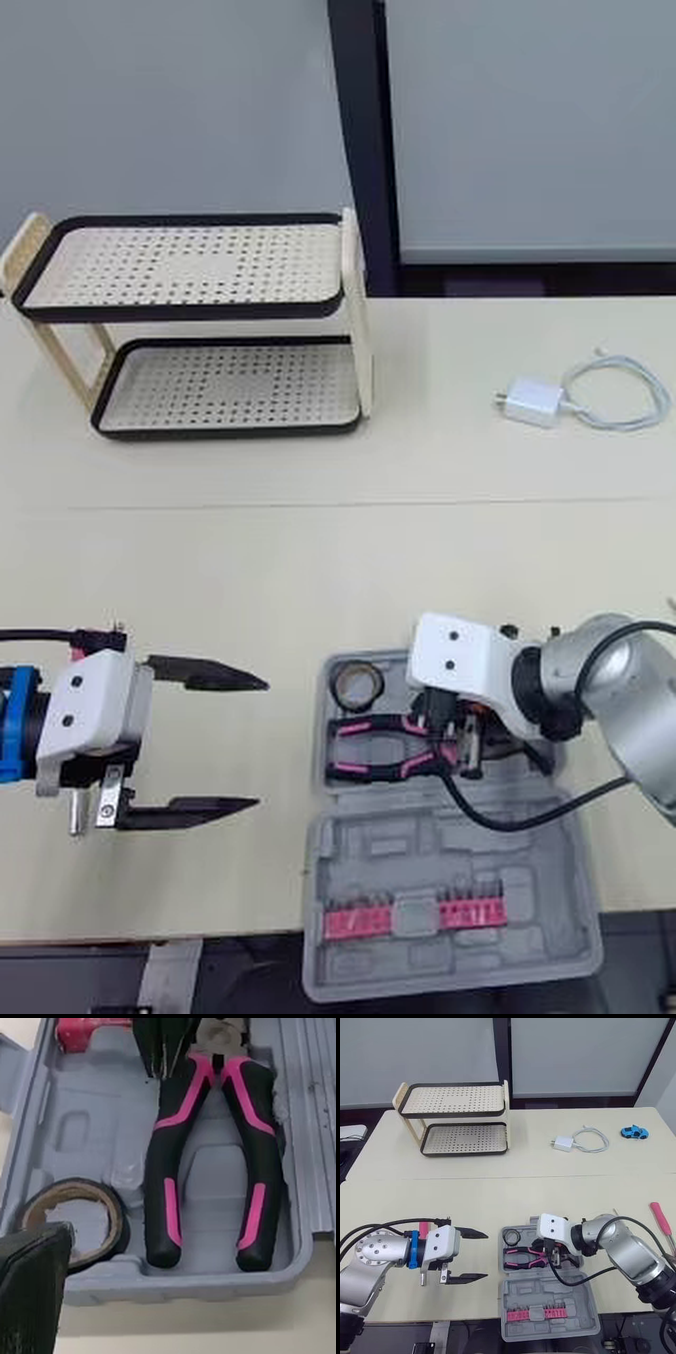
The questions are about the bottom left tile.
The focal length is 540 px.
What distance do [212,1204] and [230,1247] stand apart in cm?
2.1

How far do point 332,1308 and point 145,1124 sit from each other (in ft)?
0.365

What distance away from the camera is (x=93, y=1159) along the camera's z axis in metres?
0.233

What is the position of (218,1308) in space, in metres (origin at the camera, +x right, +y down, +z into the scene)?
(0.019, 0.045, 0.194)

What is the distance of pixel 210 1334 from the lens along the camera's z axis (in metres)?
0.191

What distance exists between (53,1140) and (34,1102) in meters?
0.020

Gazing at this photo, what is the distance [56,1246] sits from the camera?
9.3cm

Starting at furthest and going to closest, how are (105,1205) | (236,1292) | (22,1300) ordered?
(105,1205), (236,1292), (22,1300)

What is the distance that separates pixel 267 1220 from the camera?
7.40 inches

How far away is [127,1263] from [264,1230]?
51mm

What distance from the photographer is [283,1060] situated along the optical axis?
9.23 inches

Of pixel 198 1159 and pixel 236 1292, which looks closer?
pixel 236 1292

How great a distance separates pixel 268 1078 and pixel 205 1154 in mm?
43

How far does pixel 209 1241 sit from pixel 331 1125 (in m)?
0.067

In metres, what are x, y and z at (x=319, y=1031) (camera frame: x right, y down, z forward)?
(0.069, -0.071, 0.238)

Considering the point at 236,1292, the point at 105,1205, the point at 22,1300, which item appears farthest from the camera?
the point at 105,1205

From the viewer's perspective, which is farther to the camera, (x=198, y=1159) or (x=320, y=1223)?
(x=198, y=1159)

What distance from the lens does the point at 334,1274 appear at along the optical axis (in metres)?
0.192

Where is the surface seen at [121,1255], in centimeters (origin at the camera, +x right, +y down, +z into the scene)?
(-1.7, 2.6, 19.9)

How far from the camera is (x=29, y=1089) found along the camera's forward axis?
9.73 inches

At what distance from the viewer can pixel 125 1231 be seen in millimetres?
208

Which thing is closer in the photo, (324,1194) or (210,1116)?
(324,1194)

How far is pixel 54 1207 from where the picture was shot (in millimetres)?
222
